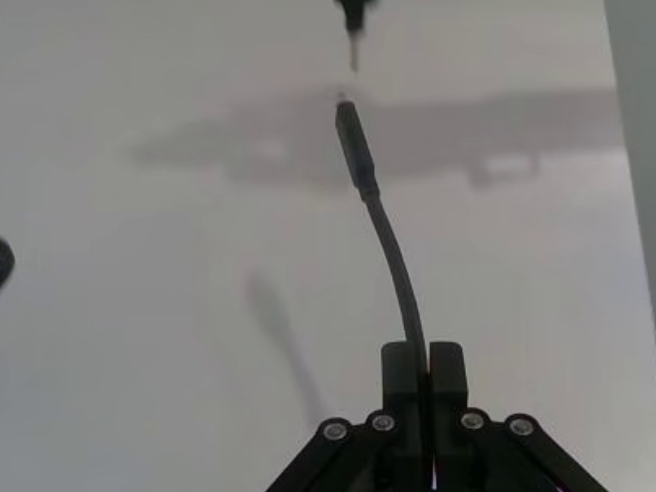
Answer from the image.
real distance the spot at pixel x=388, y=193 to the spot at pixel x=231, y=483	149 mm
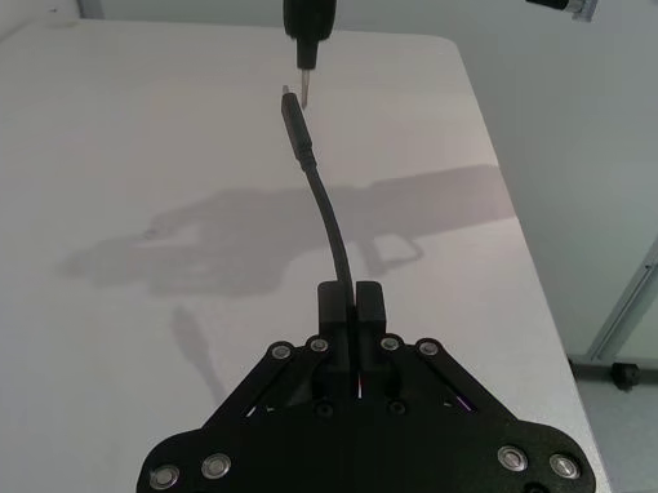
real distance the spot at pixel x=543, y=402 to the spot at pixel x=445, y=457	152 mm
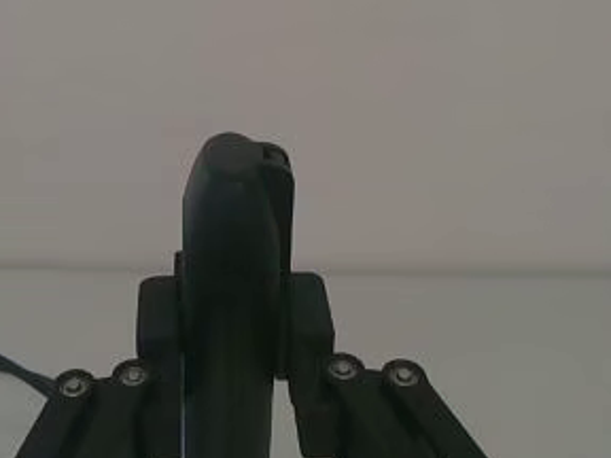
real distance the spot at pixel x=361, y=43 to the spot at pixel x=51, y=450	458 mm
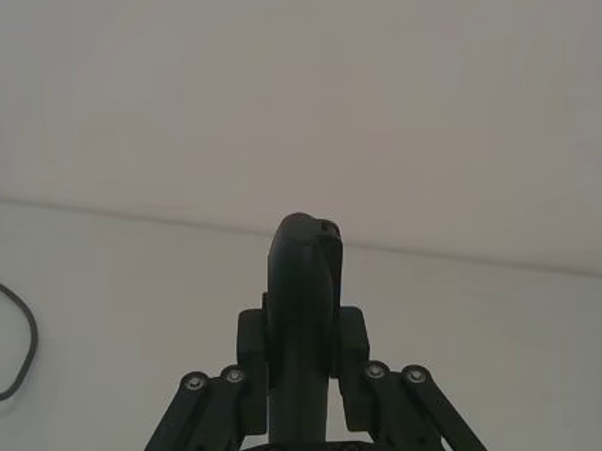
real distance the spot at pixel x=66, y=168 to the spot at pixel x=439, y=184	414 mm
